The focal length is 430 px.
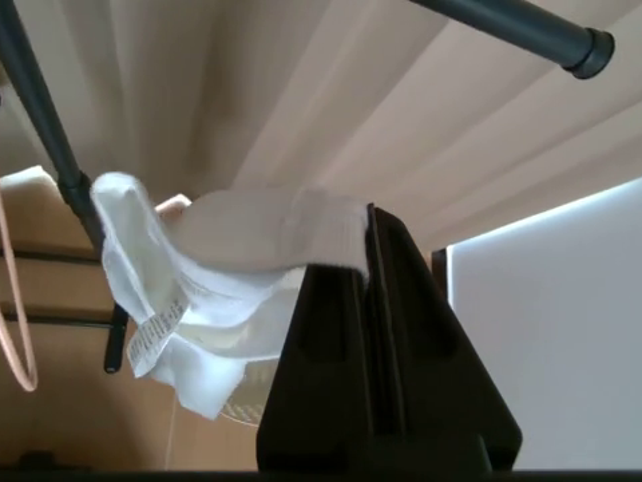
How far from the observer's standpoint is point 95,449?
1.09 metres

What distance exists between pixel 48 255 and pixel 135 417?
1.613ft

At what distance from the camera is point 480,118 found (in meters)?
0.75

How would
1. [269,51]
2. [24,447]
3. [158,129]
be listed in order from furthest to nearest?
[24,447], [158,129], [269,51]

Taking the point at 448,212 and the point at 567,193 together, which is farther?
the point at 448,212

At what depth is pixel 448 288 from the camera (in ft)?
4.83

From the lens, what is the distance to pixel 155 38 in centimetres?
63.1

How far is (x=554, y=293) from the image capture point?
1.07 meters

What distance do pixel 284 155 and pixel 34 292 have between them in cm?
76.2

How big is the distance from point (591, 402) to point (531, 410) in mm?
175

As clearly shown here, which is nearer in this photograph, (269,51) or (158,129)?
(269,51)

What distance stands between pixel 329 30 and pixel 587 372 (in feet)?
2.99

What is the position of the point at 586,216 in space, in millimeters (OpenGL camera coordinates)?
(633, 59, -1015)

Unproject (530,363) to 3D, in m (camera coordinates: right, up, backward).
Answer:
(0.547, -0.319, -1.115)

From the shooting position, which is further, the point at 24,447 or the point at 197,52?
the point at 24,447

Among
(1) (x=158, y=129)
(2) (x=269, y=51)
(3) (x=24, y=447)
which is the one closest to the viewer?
(2) (x=269, y=51)

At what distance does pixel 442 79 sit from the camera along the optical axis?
0.66m

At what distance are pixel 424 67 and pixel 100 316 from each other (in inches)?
40.56

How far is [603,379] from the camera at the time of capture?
925 mm

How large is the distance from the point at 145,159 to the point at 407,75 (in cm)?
61.9

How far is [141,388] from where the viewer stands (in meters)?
1.16

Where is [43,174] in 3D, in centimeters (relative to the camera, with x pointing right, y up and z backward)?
(-77.2, 18.5, -121.2)

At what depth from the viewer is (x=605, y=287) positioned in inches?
37.45
